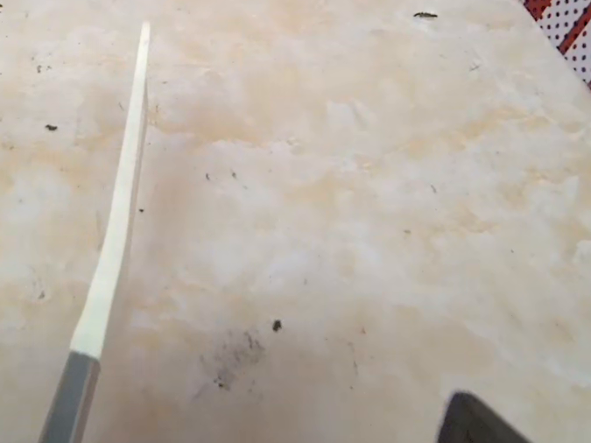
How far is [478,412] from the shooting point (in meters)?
0.10

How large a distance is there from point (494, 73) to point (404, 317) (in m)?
0.15

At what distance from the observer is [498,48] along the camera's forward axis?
336 millimetres

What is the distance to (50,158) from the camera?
0.22 m

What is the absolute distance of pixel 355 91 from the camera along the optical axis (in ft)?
0.94

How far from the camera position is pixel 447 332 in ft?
0.76

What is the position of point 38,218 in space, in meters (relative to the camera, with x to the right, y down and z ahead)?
(-0.091, 0.000, 0.201)

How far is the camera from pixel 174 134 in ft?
0.79

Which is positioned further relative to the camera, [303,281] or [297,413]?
[303,281]

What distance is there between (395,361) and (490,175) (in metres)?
0.10

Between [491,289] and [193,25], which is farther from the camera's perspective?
[193,25]

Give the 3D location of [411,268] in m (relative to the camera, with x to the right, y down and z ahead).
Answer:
(0.039, 0.014, 0.239)

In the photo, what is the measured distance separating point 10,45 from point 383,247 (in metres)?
0.18

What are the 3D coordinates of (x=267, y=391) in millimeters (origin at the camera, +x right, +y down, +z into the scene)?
(-11, 47, 197)

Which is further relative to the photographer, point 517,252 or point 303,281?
point 517,252

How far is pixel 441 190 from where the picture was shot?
267mm

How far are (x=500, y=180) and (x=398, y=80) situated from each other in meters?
0.06

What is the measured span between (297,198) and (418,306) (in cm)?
5.4

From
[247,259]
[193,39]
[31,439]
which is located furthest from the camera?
[193,39]

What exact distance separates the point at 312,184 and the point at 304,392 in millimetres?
79

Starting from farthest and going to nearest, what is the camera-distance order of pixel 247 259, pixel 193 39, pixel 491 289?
1. pixel 193 39
2. pixel 491 289
3. pixel 247 259

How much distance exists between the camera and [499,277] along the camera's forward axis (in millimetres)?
250

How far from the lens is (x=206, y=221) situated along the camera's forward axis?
0.730ft
